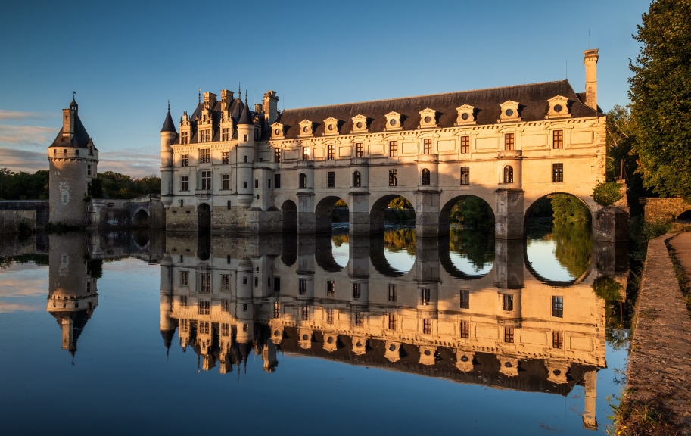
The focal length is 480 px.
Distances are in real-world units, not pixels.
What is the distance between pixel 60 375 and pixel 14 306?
725cm

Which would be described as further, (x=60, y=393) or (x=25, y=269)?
(x=25, y=269)

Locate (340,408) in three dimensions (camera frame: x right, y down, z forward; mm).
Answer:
(-80, 2888, 7312)

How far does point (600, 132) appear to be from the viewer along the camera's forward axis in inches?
1275

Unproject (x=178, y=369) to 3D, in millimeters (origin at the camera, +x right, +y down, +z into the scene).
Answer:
(-3120, 2844, 9031)

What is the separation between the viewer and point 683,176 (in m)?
20.5

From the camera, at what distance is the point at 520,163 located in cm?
3450

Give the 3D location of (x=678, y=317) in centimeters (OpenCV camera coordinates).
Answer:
(615, 184, 891)

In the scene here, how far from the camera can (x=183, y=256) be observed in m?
28.3

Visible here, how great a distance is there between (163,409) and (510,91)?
35.6m

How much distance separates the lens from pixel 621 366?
8.78 meters

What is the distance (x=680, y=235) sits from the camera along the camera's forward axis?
27797mm

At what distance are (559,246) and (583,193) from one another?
4.40 m

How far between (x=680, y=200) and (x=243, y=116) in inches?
1404

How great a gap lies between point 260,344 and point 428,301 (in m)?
6.11

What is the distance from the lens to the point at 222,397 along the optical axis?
7.77 metres

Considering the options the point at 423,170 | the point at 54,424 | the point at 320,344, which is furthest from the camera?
the point at 423,170

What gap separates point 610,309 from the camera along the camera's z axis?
42.3 feet

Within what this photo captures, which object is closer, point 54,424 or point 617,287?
point 54,424

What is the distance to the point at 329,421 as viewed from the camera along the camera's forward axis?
22.5ft

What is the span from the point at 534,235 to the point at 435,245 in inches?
550

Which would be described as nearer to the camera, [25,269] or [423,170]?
[25,269]

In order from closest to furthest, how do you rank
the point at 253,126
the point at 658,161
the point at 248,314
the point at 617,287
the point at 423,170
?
1. the point at 248,314
2. the point at 617,287
3. the point at 658,161
4. the point at 423,170
5. the point at 253,126
